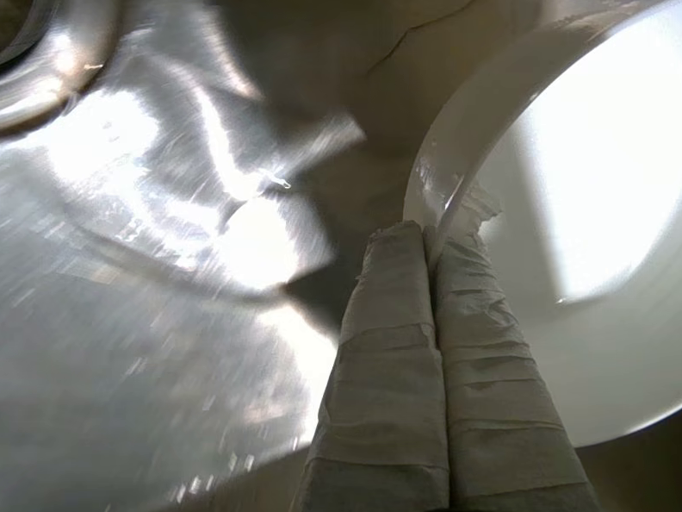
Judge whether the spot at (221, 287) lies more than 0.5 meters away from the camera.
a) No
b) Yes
a
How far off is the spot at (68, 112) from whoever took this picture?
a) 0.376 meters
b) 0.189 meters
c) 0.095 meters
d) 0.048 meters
b
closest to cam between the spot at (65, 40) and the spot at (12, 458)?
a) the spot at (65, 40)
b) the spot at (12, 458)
a
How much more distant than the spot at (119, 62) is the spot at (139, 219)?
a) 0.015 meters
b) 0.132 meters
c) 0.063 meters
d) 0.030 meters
d
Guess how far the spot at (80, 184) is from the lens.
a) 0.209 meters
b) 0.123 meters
a
